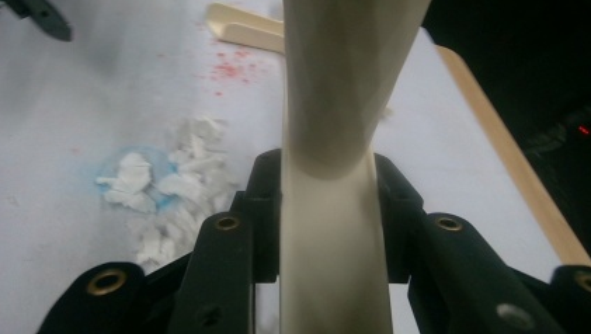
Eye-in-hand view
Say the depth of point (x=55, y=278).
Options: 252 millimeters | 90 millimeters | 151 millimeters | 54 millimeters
151 millimeters

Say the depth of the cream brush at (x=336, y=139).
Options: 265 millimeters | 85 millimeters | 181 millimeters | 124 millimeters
85 millimeters

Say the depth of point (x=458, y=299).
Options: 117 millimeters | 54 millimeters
54 millimeters

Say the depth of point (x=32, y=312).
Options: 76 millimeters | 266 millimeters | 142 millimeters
142 millimeters

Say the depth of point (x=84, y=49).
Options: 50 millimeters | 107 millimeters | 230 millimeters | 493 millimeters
230 millimeters

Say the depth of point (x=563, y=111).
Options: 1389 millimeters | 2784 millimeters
1389 millimeters

